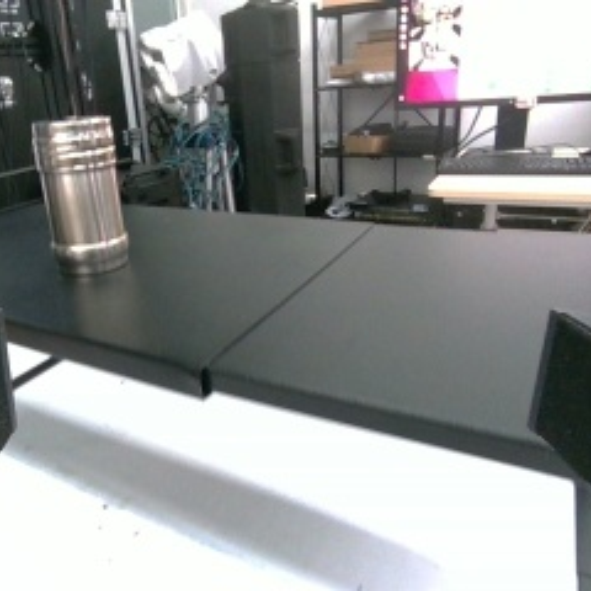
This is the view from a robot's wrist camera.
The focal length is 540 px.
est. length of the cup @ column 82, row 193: 78 millimeters
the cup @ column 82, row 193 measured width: 38 millimeters
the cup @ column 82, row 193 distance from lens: 270 millimeters
